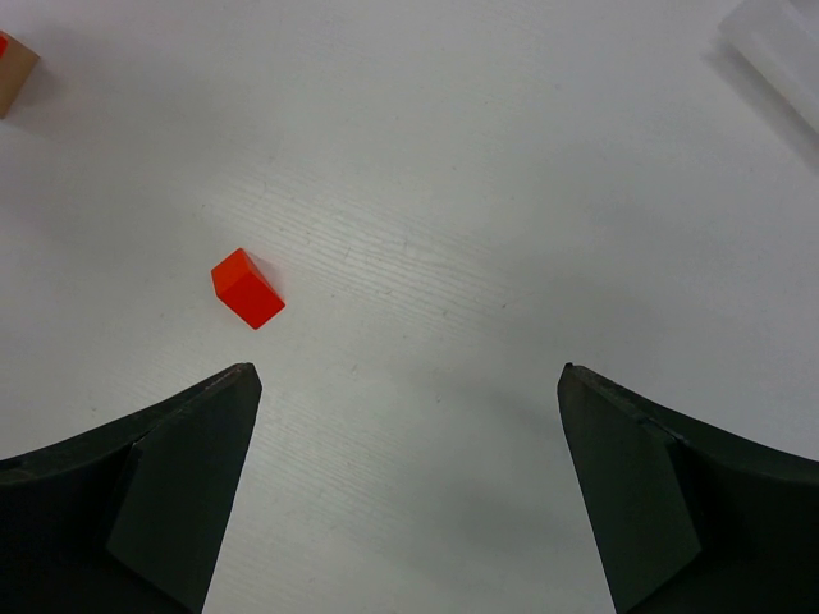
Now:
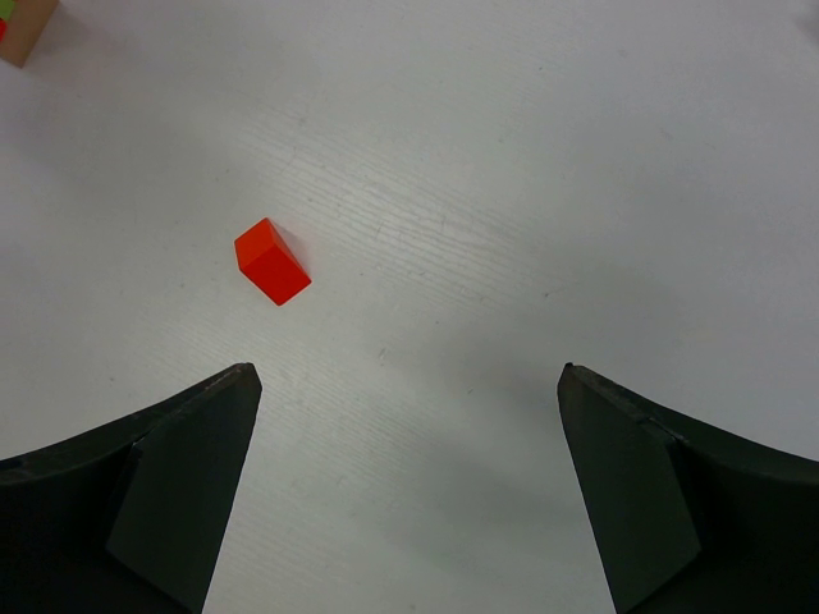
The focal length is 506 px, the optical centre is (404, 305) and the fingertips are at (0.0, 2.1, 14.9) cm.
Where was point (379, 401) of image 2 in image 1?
[354, 414]
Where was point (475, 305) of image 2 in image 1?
[439, 319]
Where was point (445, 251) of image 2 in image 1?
[409, 270]
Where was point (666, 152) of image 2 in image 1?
[605, 174]
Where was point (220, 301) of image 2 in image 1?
[199, 327]
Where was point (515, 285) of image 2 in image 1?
[474, 299]
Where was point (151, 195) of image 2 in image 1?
[130, 231]
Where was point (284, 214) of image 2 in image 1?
[258, 243]
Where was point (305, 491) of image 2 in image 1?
[285, 507]
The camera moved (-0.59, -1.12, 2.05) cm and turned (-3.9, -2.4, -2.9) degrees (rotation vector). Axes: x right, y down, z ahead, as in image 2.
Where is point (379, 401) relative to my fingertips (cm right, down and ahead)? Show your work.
Same point in image 1: (354, 414)
Lens distortion: small
Corrected for the turn = (354, 414) rotated by (3.9, 2.4, 2.9) degrees = (371, 376)
Disparity in y = 376 − 401 = -25 px
Pixels from centre = 376 − 305 = 71 px
Depth = (focal length × move down − pixels from centre × move ahead) / disparity = (506 × (-1.12) − 71 × 2.05) / (-25) = (-566.72 − 145.55) / (-25) = -712.27 / (-25) = 28.5 cm
Right of the camera = (x − centre x) × depth / focal length = (379 − 404) × 28.5 / 506 = -1.4 cm
Down from the camera = (y − centre y) × depth / focal length = (401 − 305) × 28.5 / 506 = 5.4 cm
Offset = (right, down, depth) − fingertips = (-1.4, 5.4, 28.5) − (0.0, 2.1, 14.9) = (-1.4, 3.3, 13.6) cm
Would closing now pinch that exact spot? no
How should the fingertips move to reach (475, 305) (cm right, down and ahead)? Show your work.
Same point in image 1: (439, 319)
Lens distortion: small
Corrected for the turn = (439, 319) rotated by (3.9, 2.4, 2.9) degrees = (461, 287)
Disparity in y = 287 − 305 = -18 px
Pixels from centre = 287 − 305 = -18 px
Depth = (focal length × move down − pixels from centre × move ahead) / disparity = (506 × (-1.12) − (-18) × 2.05) / (-18) = (-566.72 − (-36.9)) / (-18) = -529.82 / (-18) = 29.4 cm
Right of the camera = (x − centre x) × depth / focal length = (475 − 404) × 29.4 / 506 = 4.1 cm
Down from the camera = (y − centre y) × depth / focal length = (305 − 305) × 29.4 / 506 = 0.0 cm
Offset = (right, down, depth) − fingertips = (4.1, 0.0, 29.4) − (0.0, 2.1, 14.9) = (4.1, -2.1, 14.5) cm
Would closing now pinch that exact spot? no
